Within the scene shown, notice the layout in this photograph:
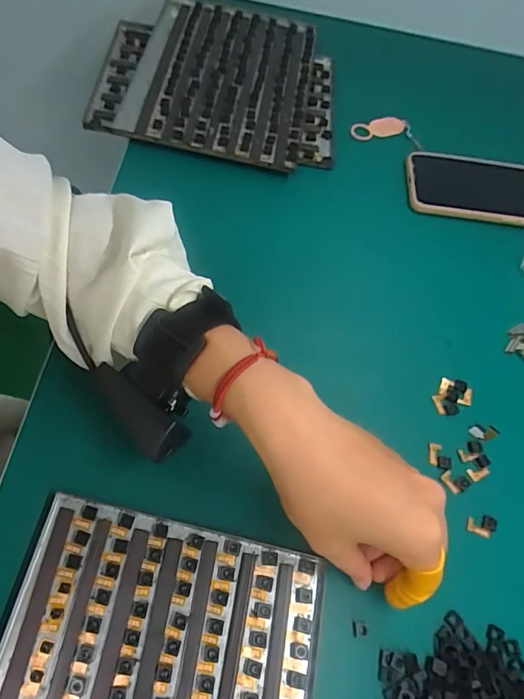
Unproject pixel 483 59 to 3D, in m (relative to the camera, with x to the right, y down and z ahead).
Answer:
(0.267, -0.357, 0.669)

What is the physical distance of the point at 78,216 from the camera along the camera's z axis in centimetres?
27.4

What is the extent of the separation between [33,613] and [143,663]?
7.1 cm

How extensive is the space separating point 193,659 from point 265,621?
0.048m

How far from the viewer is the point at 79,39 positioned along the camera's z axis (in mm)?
653

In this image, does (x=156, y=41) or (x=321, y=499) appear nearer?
(x=321, y=499)

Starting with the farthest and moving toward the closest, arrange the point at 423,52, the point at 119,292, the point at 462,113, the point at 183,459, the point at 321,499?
the point at 462,113 → the point at 423,52 → the point at 183,459 → the point at 119,292 → the point at 321,499

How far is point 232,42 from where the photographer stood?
0.541 meters

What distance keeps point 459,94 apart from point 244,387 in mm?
649

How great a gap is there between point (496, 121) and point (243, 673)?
77.5 cm

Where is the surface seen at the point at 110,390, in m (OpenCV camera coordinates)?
(-0.099, 0.028, 0.276)

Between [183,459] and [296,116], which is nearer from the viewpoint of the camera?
[183,459]

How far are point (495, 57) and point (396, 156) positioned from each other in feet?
0.890

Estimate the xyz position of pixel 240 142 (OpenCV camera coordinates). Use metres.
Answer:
(-0.028, -0.194, 0.462)

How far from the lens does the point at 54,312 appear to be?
27.5cm

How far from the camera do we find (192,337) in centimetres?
24.8

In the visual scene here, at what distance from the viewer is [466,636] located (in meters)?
0.283

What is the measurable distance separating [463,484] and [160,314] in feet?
0.811

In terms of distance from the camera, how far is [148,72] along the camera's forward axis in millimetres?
493

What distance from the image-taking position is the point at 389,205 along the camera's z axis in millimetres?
495

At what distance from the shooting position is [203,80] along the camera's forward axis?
0.499 meters

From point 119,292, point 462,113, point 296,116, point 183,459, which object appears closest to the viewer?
point 119,292

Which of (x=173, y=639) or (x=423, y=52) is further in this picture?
(x=423, y=52)
